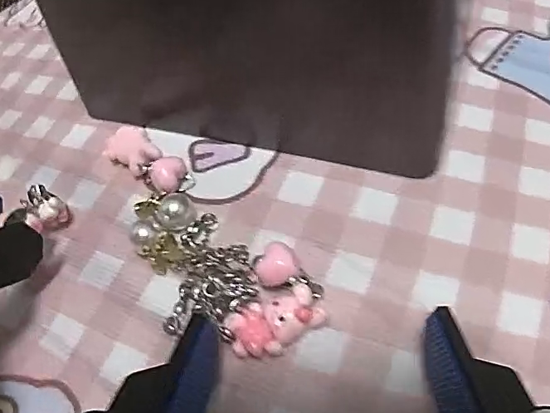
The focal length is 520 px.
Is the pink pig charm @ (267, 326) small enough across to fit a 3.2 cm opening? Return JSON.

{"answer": true}

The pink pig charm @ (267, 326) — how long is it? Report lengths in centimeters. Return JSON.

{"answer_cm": 2.5}

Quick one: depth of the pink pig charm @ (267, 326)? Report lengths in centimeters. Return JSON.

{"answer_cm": 13.1}

